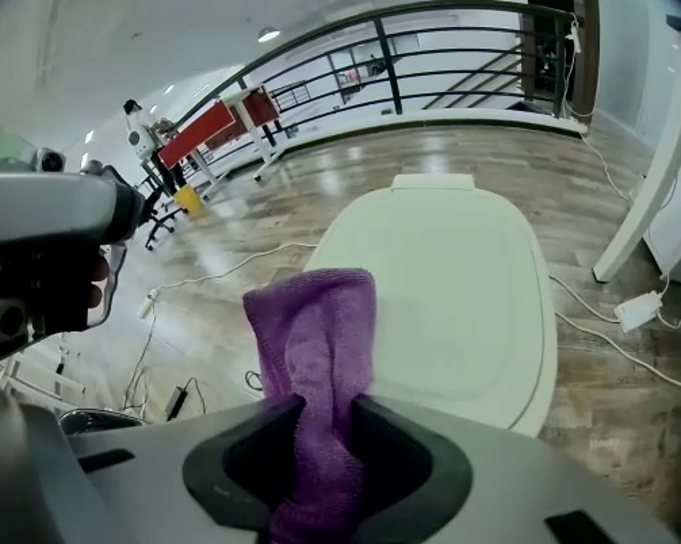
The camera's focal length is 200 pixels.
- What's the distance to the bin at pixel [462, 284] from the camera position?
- Around 133 millimetres.
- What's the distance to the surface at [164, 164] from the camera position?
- Around 1729 millimetres.
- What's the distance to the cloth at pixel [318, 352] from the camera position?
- Around 109 millimetres.
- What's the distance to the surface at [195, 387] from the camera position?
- Around 594 millimetres.
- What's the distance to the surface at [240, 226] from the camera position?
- Around 1267 millimetres.
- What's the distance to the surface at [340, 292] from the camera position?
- Around 125 millimetres.
